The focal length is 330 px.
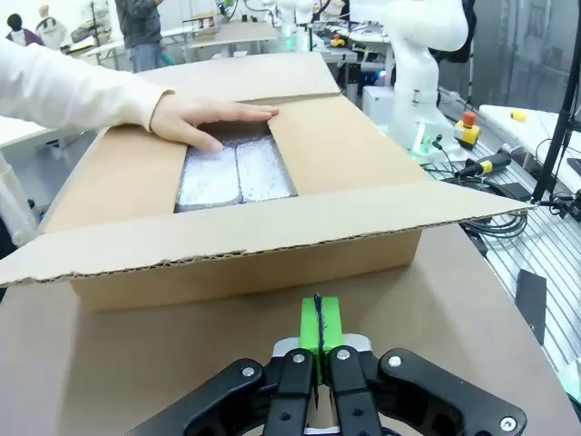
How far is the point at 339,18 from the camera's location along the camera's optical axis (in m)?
2.712

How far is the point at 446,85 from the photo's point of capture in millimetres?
3720

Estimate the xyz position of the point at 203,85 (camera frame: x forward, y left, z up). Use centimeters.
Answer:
(45.0, 12.7, 20.2)

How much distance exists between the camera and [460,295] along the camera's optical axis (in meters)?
0.304

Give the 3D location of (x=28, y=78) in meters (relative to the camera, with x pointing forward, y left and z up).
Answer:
(0.317, 0.358, 0.197)

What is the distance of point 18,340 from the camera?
0.256m

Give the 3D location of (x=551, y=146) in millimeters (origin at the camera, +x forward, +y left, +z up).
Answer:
(462, -488, 141)

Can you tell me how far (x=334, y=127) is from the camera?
0.369m

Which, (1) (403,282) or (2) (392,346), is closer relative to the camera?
(2) (392,346)

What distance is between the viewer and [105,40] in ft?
10.522

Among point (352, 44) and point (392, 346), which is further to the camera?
point (352, 44)

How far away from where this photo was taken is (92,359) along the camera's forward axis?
253 millimetres

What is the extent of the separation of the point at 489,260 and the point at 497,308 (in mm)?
290

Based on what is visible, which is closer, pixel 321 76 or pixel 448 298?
pixel 448 298

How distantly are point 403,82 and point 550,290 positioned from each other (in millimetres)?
579

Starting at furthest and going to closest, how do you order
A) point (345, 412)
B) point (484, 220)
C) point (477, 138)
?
point (477, 138)
point (484, 220)
point (345, 412)

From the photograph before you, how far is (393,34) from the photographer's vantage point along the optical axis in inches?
27.71

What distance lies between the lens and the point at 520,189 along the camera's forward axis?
2.234 ft

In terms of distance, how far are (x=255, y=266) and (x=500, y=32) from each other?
3.693 m

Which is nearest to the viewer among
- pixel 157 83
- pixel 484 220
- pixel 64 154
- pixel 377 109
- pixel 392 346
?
pixel 392 346

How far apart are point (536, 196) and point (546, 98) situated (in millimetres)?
2808

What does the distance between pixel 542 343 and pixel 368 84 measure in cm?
248.1

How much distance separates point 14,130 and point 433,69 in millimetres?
1356
